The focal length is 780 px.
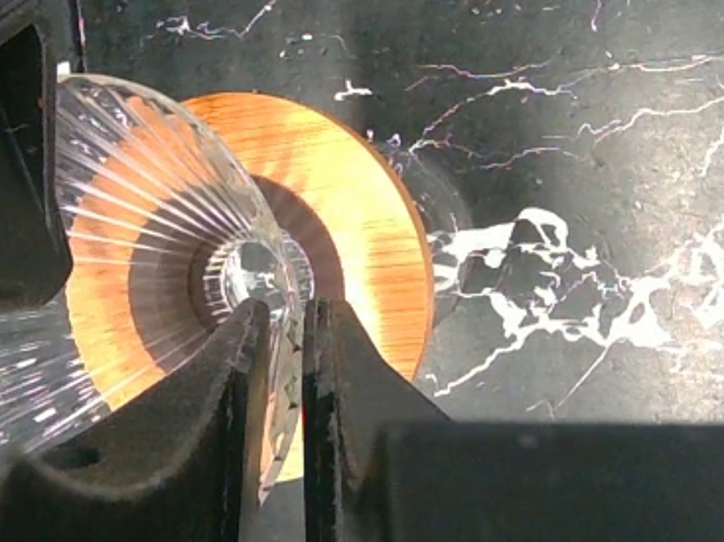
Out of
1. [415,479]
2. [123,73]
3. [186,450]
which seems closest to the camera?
[415,479]

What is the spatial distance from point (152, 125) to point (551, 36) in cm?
18.8

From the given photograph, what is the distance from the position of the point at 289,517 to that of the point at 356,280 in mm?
212

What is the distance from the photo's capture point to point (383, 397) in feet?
0.31

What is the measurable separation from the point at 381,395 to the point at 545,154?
236 millimetres

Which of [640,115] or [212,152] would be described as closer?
[212,152]

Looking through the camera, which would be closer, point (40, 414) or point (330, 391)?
point (330, 391)

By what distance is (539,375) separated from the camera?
32.5cm

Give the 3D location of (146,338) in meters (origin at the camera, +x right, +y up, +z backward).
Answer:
(-0.056, -0.017, -0.203)

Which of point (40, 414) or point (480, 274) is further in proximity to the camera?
point (480, 274)

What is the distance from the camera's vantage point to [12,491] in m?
0.03

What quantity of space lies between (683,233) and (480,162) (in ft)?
0.27

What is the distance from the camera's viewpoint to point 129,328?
0.662 ft

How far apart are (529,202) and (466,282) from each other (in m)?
0.04

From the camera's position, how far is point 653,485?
0.111 feet

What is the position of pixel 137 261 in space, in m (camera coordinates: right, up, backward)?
(-0.059, 0.003, -0.201)

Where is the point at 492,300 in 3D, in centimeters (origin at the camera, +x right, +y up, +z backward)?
(5.4, -1.2, -32.6)

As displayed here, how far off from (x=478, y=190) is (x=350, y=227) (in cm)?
14.6

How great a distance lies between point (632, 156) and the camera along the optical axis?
0.995 feet

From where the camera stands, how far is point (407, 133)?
0.33 m

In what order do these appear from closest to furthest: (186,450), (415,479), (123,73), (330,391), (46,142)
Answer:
(415,479), (186,450), (330,391), (46,142), (123,73)

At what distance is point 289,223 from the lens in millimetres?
190

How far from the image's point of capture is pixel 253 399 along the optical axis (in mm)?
113
